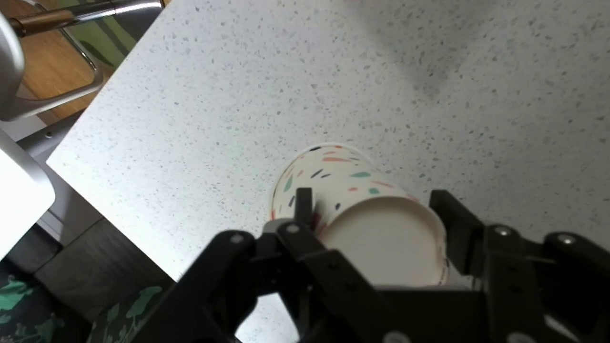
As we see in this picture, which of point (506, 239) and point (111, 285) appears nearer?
point (506, 239)

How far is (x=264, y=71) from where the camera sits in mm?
278

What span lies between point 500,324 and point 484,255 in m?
0.035

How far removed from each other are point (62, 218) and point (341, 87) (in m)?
1.654

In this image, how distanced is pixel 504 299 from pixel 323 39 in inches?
8.41

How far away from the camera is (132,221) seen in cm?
44.8

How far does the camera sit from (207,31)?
0.899 feet

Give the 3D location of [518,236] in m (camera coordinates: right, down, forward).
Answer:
(0.074, 0.022, 0.122)

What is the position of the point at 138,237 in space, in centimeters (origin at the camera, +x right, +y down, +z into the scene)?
(-22.3, 8.6, 46.4)

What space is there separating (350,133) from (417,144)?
53 millimetres

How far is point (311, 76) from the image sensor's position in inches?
10.57

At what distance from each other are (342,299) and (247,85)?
23.9 centimetres

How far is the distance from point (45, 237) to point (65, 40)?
0.858m

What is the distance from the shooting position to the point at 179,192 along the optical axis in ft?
1.273

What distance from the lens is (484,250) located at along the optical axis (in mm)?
107

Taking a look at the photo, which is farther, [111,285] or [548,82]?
[111,285]

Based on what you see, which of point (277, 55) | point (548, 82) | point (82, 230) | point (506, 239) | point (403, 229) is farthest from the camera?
point (82, 230)

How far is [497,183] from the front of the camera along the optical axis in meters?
0.270

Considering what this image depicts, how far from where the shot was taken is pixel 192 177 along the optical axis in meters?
0.370

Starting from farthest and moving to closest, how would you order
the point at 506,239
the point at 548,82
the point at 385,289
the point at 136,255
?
the point at 136,255 → the point at 548,82 → the point at 506,239 → the point at 385,289

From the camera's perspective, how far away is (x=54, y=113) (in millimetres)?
1677

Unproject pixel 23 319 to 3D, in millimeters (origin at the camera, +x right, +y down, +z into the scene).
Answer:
(-1317, 680, 1625)

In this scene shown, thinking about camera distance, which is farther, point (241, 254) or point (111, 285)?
point (111, 285)
